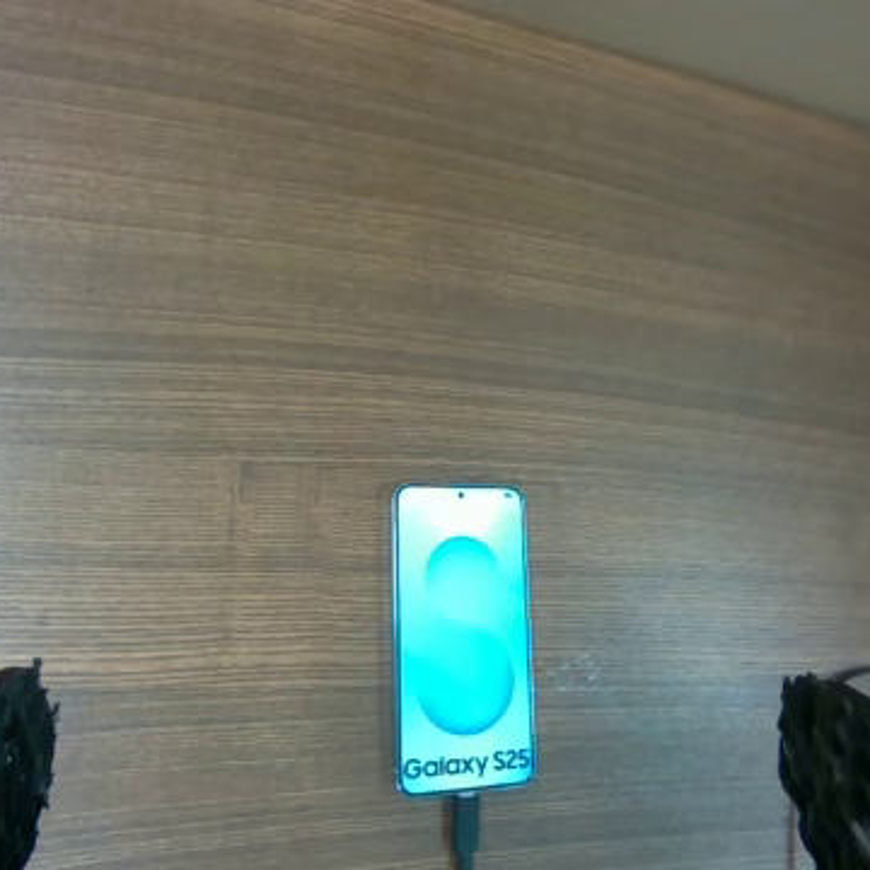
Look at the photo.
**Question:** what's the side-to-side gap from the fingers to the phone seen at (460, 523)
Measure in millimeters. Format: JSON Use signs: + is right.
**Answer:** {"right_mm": 14}

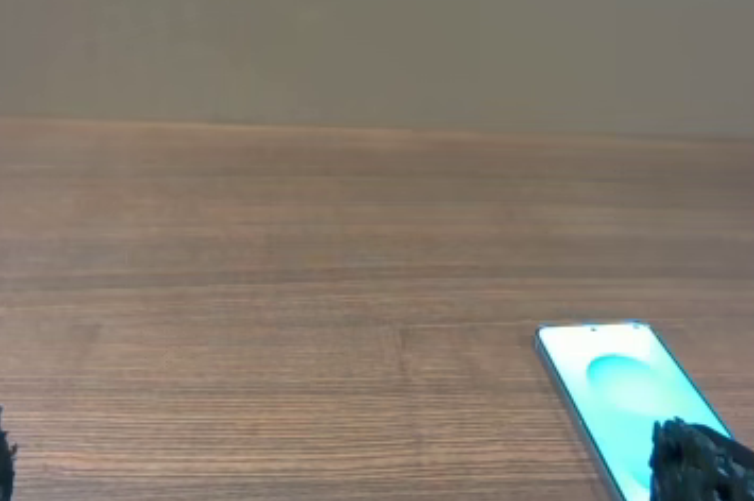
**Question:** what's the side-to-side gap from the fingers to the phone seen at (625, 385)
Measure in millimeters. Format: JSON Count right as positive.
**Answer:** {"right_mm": 143}

